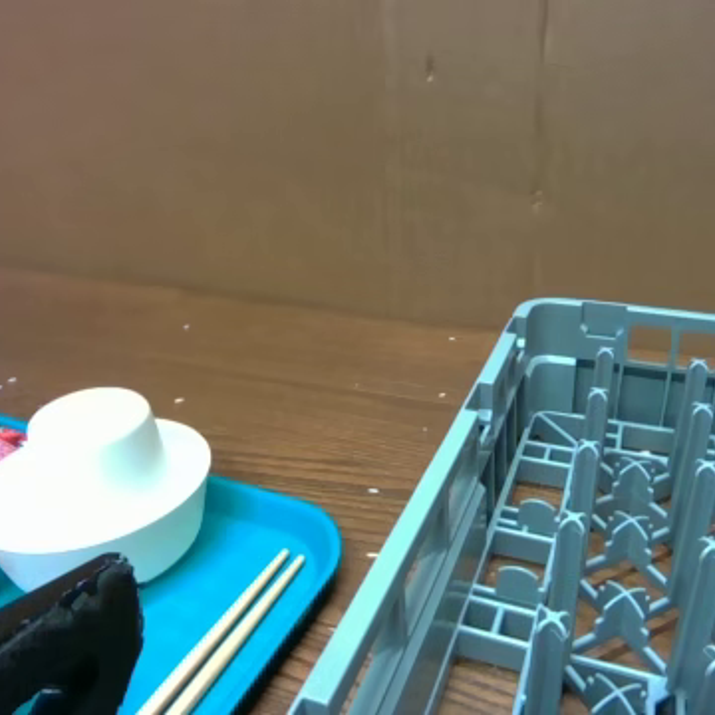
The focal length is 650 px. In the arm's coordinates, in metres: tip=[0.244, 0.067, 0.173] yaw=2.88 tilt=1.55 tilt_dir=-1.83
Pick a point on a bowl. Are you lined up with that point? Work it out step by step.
Bowl: at (94, 493)
Going straight down, the gripper lands: below the picture
Error right in the picture ~ -0.175 m
Error up in the picture ~ 0.186 m
Picture right, in the arm's axes = (cos(yaw), sin(yaw)) = (cos(2.88), sin(2.88)) = (-0.966, 0.259)
Picture up, in the arm's axes = (-sin(yaw), cos(yaw)) = (-0.259, -0.966)
Move = error right * picture right + error up * picture up = -0.175 * (-0.966, 0.259) + 0.186 * (-0.259, -0.966) = (0.121, -0.225) m
Target = tip + move = (0.244, 0.067) + (0.121, -0.225) = (0.365, -0.158) m
Distance to move = sqrt(0.121**2 + (-0.225)**2) = 0.255 m
Lined up (within 0.02 m)? 0.255 >= 0.02, so no
